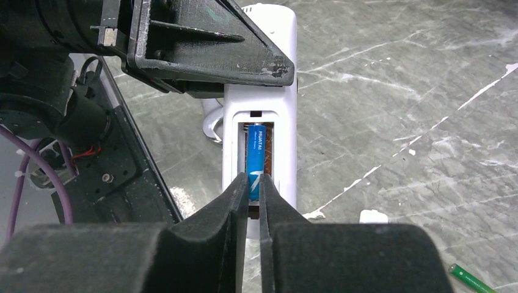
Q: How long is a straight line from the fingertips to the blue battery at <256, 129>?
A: ~0.028 meters
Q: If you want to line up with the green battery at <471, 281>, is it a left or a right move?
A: right
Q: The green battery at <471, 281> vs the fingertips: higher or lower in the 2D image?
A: lower
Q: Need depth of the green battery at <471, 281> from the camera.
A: ~0.234 meters
